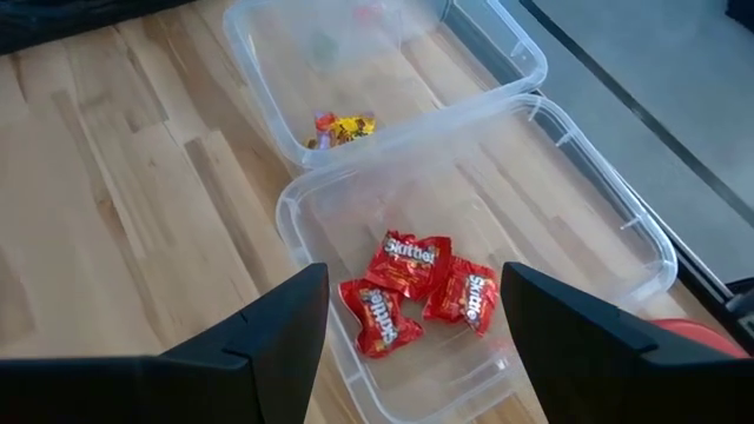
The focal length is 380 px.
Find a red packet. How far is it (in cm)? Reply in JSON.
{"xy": [391, 330], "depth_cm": 36.6}
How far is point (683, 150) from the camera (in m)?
1.680
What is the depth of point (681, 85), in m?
1.865
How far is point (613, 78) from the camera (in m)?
1.841
